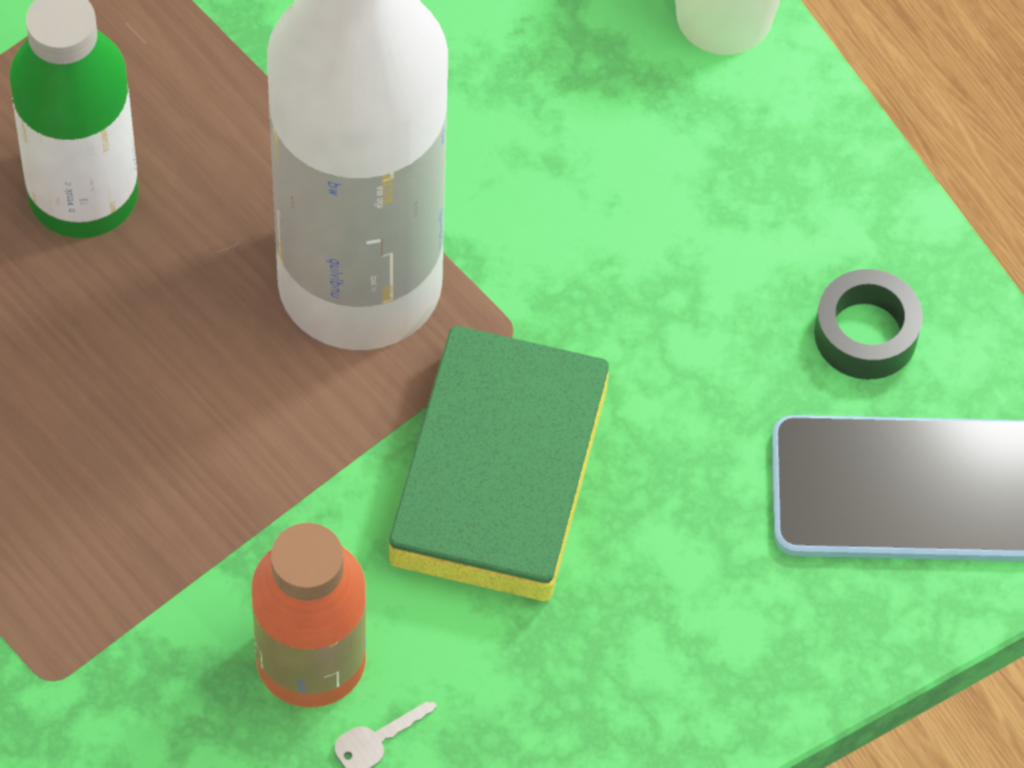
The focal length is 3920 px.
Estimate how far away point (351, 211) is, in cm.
168.7
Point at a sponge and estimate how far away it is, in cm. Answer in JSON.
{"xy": [499, 463], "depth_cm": 174.1}
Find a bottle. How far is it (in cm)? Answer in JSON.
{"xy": [309, 617], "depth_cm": 164.2}
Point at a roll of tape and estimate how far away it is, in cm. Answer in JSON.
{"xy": [880, 296], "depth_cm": 180.6}
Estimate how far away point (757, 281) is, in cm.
181.9
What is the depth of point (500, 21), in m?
1.884
